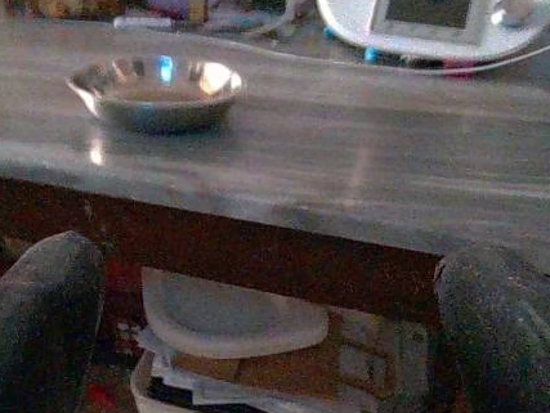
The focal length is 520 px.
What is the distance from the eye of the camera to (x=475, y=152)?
40.8 centimetres

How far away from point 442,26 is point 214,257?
1.394 ft

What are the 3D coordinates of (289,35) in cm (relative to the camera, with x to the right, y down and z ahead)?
(1.8, -23.0, 72.0)

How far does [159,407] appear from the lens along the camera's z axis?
76.4 centimetres

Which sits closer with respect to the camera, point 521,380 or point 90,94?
point 521,380

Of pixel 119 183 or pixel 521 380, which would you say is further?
pixel 119 183

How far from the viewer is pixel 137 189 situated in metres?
0.322

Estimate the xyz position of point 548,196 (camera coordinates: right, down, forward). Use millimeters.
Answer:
(175, -6, 351)

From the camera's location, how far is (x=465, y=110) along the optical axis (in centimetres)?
50.5

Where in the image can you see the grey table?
(358, 178)

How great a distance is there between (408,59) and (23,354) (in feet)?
2.059

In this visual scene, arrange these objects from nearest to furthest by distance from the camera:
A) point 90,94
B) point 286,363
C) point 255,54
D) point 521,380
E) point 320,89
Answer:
point 521,380, point 90,94, point 320,89, point 255,54, point 286,363

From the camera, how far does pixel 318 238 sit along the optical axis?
31.8cm

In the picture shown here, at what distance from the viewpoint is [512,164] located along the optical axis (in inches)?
15.60

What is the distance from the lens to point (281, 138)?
398 mm

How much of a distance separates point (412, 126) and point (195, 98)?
18.3 centimetres

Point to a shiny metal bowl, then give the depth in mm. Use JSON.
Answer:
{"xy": [155, 91], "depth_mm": 438}

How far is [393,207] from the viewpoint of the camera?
318 millimetres
